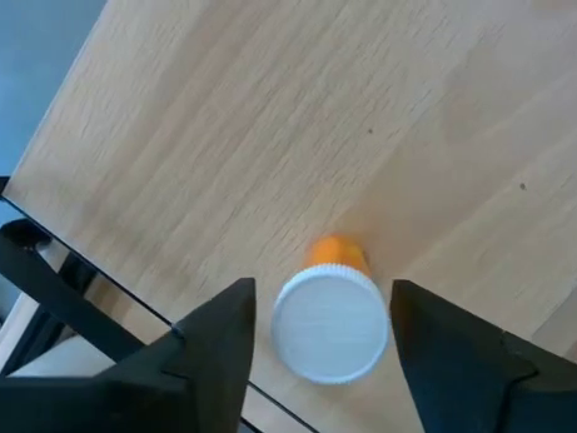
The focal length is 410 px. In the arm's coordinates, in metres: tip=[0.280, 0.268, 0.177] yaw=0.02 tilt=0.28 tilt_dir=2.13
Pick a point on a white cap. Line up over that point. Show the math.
White cap: at (328, 317)
Spot straight below the gripper: (332, 299)
Offset right in the picture ≈ 0.000 m
Offset up in the picture ≈ 0.002 m
Picture right, in the arm's axes = (cos(yaw), sin(yaw)) = (cos(0.02), sin(0.02)) = (1.000, 0.020)
Picture up, in the arm's axes = (-sin(yaw), cos(yaw)) = (-0.020, 1.000)
Move = offset right * picture right + offset up * picture up = 0.000 * (1.000, 0.020) + 0.002 * (-0.020, 1.000) = (0.000, 0.002) m
Target = tip + move = (0.280, 0.268) + (0.000, 0.002) = (0.280, 0.270) m
Length of the move = sqrt(0.000^2 + 0.002^2) = 0.002 m
Lined up before moving (within 0.02 m)? 0.002 < 0.02, so yes
